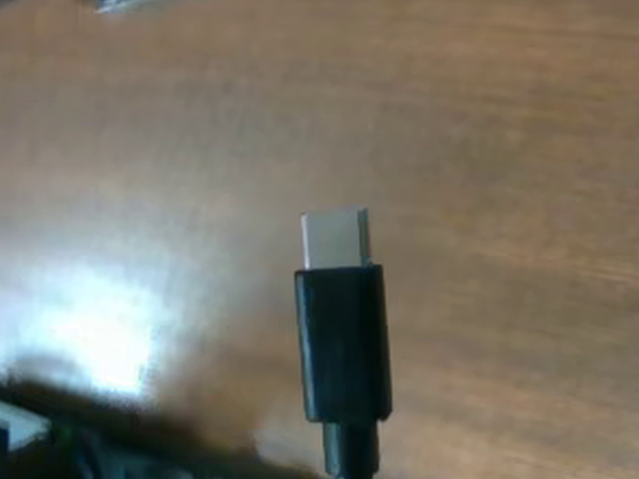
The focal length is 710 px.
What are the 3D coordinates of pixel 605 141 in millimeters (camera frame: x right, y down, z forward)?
(129, -44, 313)

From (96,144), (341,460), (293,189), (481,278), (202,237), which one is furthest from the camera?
(96,144)

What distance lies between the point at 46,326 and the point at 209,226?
0.151m

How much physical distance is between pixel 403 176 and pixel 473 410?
0.124m

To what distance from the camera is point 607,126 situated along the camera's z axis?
1.025 ft

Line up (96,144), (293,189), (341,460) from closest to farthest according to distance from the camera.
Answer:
(341,460)
(293,189)
(96,144)

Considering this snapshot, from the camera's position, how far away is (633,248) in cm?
30.9

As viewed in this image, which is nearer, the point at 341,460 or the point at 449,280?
the point at 341,460

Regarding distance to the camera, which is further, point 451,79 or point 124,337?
point 124,337

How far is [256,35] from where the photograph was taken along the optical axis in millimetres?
392

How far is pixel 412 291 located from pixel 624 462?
131 millimetres

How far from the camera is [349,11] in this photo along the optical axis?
0.366 m

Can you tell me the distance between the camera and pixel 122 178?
0.441 m

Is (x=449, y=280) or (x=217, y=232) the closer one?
(x=449, y=280)

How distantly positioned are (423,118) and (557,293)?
0.354 feet

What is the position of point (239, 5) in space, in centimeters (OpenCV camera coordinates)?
(-4.3, -12.6, 39.6)

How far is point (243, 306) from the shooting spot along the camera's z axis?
406mm

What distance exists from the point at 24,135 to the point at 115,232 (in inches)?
3.78

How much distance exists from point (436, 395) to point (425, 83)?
15.7cm

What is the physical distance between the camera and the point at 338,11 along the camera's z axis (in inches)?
14.55

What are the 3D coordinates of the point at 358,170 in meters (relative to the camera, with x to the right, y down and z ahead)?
(0.021, -0.035, 0.369)

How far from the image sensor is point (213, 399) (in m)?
0.420

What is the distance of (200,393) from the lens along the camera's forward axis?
1.393 feet
